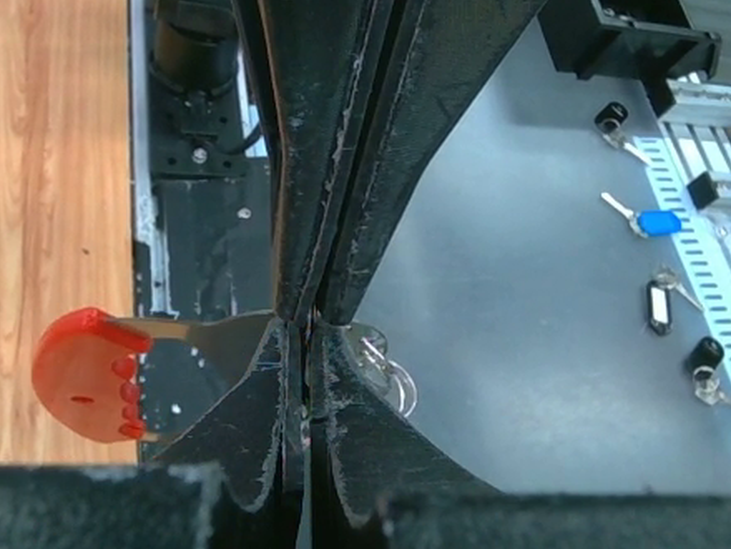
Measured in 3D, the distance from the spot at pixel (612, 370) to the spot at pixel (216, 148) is 343 mm.
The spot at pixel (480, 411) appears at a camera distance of 508 mm.
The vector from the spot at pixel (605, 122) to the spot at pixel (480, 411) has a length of 333 mm.
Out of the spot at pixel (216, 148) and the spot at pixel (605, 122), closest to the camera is the spot at pixel (216, 148).
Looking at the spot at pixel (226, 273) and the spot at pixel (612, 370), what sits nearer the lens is the spot at pixel (226, 273).
